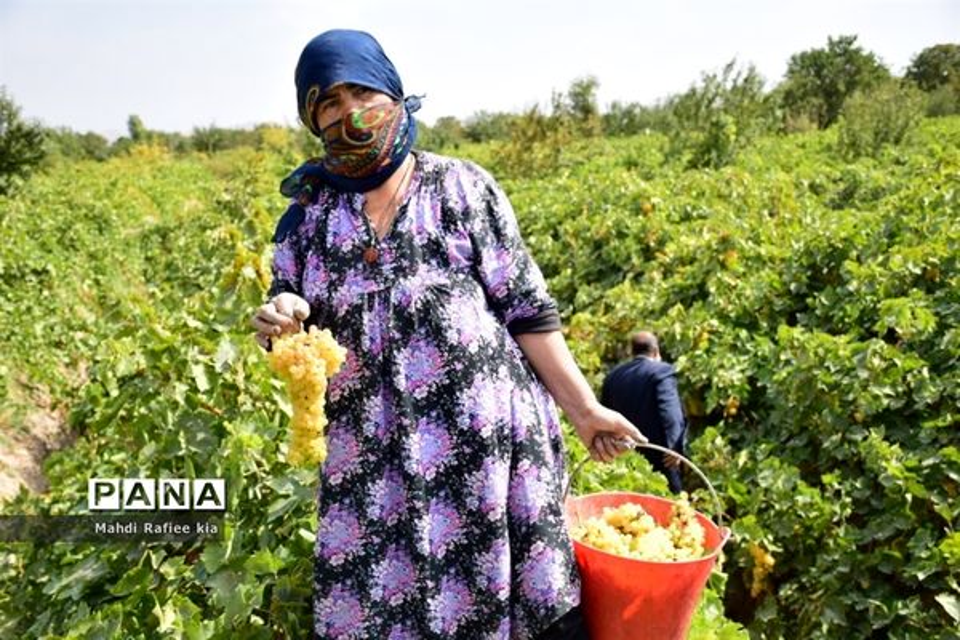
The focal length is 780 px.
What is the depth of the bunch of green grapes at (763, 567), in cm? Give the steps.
Opposite edges: (756, 541), (758, 597)
Physical span: about 22.7 cm
Apparent span = sqrt((758 - 756)^2 + (597 - 541)^2) = 56 px
Distance = focal length * physical span / apparent span = 780 * 22.7 / 56 = 316.2 cm
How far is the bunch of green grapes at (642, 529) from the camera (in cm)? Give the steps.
Opposite edges: (573, 539), (697, 519)
Physical span: about 27.5 cm
Apparent span = sqrt((697 - 573)^2 + (539 - 519)^2) = 126 px
Distance = focal length * physical span / apparent span = 780 * 27.5 / 126 = 170.2 cm
